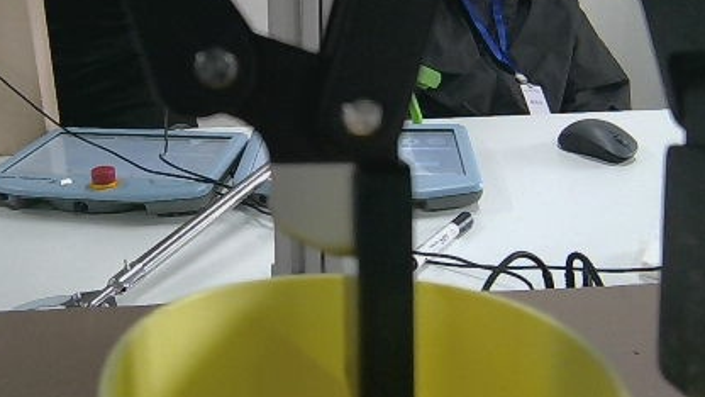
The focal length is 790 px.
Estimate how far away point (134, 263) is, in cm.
76.0
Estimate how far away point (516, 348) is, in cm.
12.4
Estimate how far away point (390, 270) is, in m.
0.12
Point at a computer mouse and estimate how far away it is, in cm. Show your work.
Location: (593, 138)
Edge pixels: (563, 131), (635, 149)
Size in the image = sqrt((635 - 563)**2 + (149 - 131)**2) = 74 px
True size ~ 9.6 cm
Depth = focal length * true size / size in the image = 790 * 9.6 / 74 = 102.5 cm
